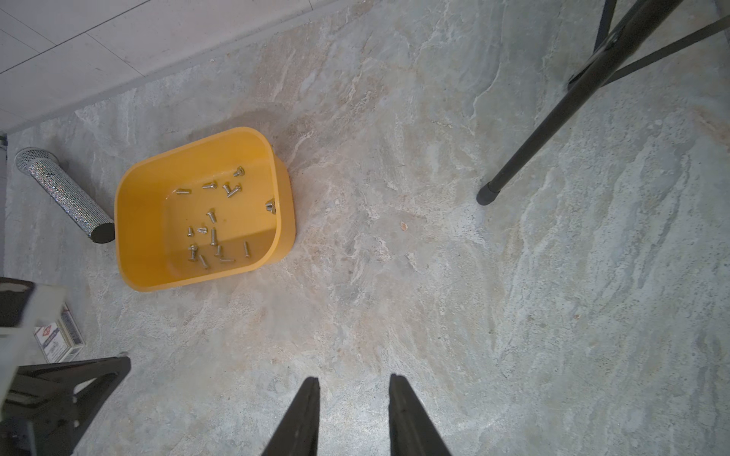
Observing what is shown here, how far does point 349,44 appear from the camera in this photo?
0.360m

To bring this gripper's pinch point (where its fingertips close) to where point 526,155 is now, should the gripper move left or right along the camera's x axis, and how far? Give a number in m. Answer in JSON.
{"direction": "right", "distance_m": 0.151}

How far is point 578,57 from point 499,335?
30.5cm

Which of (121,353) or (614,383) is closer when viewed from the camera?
(614,383)

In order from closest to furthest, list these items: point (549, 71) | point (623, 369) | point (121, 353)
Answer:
point (623, 369)
point (549, 71)
point (121, 353)

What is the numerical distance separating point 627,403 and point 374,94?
0.426 m

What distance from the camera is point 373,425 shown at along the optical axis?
0.313m

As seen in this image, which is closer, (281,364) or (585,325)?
(585,325)

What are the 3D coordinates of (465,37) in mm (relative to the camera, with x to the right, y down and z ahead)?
(140, -238, 320)

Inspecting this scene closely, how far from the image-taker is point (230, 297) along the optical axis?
0.375 meters

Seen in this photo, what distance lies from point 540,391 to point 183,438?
48.1 cm

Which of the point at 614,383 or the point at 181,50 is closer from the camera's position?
the point at 614,383

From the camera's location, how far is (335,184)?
0.348 metres

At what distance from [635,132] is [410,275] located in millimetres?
274

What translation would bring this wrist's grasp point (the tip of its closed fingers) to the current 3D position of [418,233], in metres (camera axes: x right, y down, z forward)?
(0.079, -0.059, 0.222)

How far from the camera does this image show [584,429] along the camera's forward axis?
0.262 meters

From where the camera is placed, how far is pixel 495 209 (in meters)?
0.297

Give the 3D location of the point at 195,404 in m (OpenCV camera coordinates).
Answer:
(-0.233, 0.223, 0.377)

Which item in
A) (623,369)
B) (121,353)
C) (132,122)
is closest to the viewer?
(623,369)

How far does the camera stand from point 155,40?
0.415 meters

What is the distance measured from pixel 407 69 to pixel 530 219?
231 millimetres

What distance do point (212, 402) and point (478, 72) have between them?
547mm

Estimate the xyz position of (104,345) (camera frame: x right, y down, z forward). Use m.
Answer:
(-0.420, 0.162, 0.430)

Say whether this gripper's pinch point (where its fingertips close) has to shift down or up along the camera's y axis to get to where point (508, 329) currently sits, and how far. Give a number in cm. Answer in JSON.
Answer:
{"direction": "down", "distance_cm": 4.1}

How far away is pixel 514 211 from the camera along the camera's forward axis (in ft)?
0.959

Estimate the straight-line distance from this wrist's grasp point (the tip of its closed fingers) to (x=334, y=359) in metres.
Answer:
0.254

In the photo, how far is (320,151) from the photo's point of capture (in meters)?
0.357
